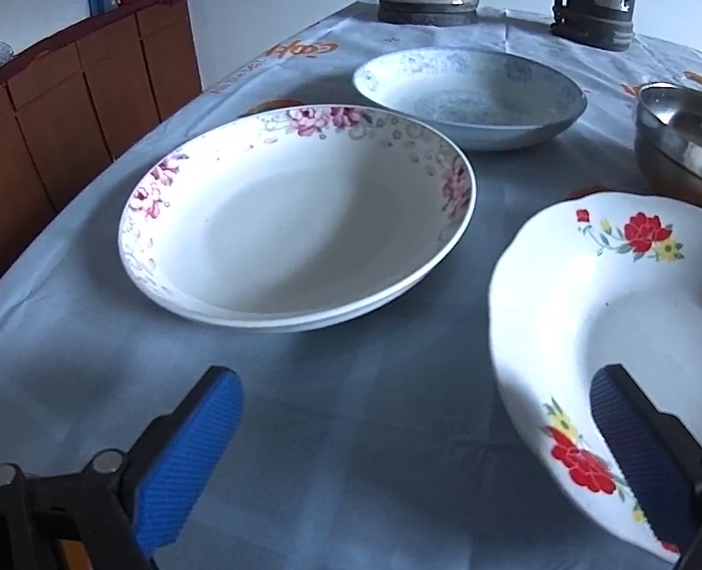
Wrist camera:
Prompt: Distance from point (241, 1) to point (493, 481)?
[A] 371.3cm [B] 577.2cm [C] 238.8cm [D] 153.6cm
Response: [C]

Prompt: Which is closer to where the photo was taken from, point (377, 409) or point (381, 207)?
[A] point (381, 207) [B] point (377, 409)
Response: [B]

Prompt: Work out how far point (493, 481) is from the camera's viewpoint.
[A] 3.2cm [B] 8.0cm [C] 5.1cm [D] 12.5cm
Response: [D]

